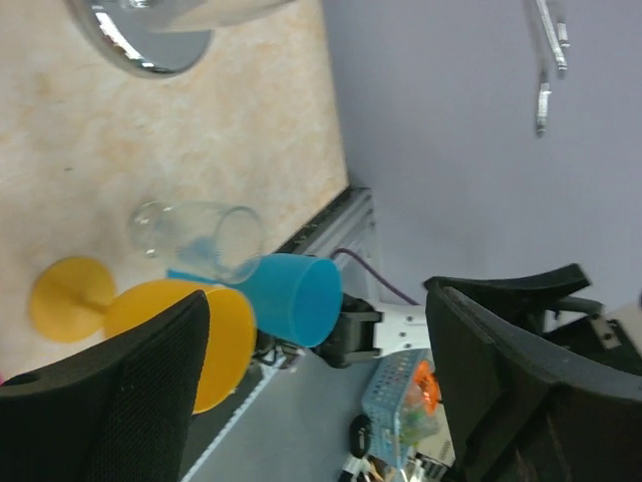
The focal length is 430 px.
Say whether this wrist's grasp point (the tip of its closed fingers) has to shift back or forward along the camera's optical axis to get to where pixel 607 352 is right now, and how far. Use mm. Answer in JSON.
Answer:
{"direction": "forward", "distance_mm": 137}

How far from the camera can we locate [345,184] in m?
0.759

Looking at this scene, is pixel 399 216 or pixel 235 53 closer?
pixel 235 53

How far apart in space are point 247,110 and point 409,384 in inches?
27.03

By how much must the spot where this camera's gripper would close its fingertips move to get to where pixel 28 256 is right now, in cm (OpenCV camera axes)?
(-22.9, -0.7, 18.7)

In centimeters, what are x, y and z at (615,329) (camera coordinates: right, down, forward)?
(20.3, 6.1, 29.4)

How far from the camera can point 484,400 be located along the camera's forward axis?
9.8cm

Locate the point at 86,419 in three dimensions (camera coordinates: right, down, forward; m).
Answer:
(-0.038, 0.029, 0.069)

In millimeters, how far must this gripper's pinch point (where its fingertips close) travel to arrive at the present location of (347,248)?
631

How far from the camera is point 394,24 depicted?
0.652 m

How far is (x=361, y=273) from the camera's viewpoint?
0.844 meters

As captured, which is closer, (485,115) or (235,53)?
(235,53)

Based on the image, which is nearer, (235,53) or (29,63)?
(29,63)

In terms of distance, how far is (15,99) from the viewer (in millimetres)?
315

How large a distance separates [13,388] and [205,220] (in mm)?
299

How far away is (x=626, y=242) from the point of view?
637 millimetres

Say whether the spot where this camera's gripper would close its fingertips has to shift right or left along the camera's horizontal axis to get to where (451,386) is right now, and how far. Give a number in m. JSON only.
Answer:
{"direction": "right", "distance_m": 0.036}

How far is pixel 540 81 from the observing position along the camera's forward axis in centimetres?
58.7

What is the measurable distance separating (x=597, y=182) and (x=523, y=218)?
12.0 cm

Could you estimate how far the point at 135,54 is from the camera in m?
0.374

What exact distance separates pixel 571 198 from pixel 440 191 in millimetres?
202

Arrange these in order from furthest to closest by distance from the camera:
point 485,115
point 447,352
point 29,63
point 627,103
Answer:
point 485,115 → point 627,103 → point 29,63 → point 447,352

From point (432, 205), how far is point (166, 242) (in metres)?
0.524

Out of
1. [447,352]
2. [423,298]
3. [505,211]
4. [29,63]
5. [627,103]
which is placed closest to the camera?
[447,352]

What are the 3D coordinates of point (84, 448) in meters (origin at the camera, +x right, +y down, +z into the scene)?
(-0.038, 0.033, 0.069)

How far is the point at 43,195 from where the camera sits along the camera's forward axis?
34.0cm

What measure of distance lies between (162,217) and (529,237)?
583mm
